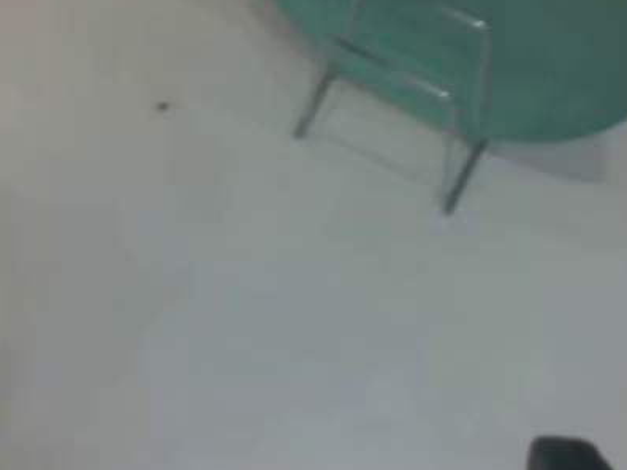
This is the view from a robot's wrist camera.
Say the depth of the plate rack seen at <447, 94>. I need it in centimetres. 47.9 cm
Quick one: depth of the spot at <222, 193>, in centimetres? 48.4 cm
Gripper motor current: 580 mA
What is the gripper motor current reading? 580 mA
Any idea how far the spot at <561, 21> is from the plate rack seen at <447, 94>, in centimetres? 8.1 cm
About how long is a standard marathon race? A standard marathon is about 42.2 kilometres long.
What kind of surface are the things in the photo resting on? A plain, pale, smooth surface
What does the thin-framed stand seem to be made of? Metal wire
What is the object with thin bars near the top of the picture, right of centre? A wire rack
